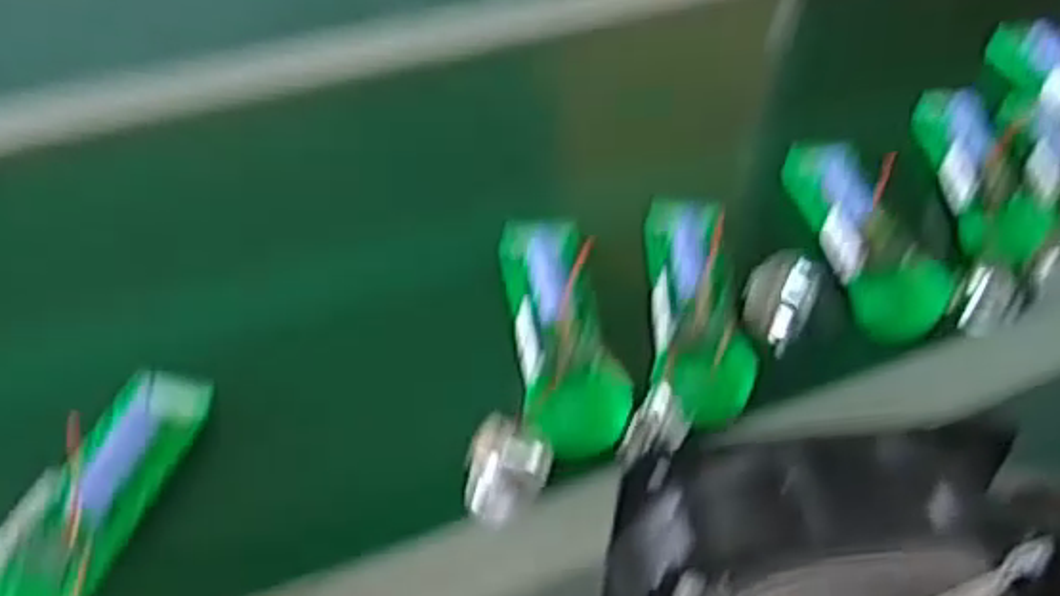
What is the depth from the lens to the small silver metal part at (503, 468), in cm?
53.3
